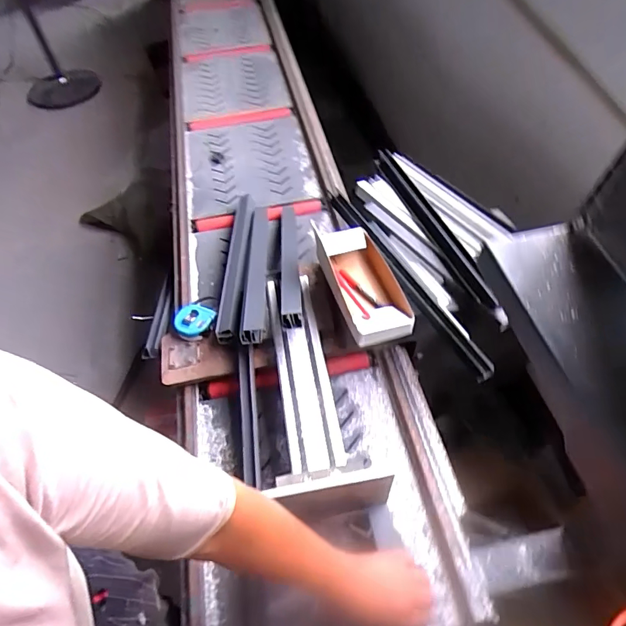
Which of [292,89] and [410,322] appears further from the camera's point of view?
[292,89]

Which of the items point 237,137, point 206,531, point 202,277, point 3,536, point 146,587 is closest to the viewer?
point 3,536

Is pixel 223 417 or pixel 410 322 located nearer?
pixel 410 322

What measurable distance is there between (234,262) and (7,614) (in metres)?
0.835

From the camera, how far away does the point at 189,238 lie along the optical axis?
1087 millimetres

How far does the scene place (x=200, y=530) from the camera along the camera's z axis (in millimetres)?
380

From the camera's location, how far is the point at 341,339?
0.811 m

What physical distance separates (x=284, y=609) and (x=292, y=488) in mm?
199

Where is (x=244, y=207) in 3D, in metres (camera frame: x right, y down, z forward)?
(-0.169, -0.260, 1.124)

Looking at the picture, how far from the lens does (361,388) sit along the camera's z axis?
2.679ft

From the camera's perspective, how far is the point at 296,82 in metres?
1.541

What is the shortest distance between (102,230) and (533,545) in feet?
6.953

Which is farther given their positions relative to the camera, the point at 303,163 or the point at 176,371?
the point at 303,163

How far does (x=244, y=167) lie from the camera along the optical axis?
127.1 centimetres

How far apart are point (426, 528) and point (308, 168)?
930mm

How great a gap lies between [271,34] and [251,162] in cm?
77.4

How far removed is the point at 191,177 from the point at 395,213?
24.63 inches

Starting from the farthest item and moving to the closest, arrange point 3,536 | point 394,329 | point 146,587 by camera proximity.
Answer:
point 394,329 → point 146,587 → point 3,536

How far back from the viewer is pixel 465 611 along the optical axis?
2.000 feet

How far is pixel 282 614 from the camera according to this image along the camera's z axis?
0.619 meters

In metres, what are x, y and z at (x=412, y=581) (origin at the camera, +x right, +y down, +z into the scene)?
(0.126, 0.339, 0.577)

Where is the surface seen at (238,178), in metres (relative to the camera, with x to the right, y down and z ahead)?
(-0.198, -0.362, 1.226)

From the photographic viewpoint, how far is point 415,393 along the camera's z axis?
2.650ft
